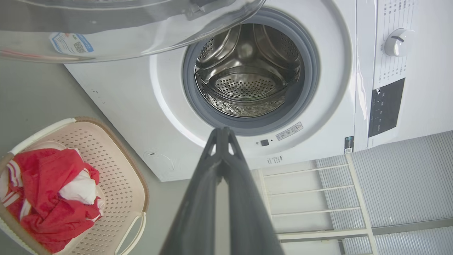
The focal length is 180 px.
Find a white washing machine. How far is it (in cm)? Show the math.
Position in the image: (153, 92)
Endpoints: (100, 108), (406, 63)
Apparent size = √((406 − 100)² + (108 − 63)²) = 309 px
Actual size ≈ 82.6 cm
Depth = focal length × actual size ÷ apparent size = 180 × 82.6 ÷ 309 = 48.1 cm
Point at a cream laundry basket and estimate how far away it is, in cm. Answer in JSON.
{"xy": [80, 133], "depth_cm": 41.2}
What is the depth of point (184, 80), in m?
0.466
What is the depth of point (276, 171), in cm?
193.9
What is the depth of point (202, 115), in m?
0.524
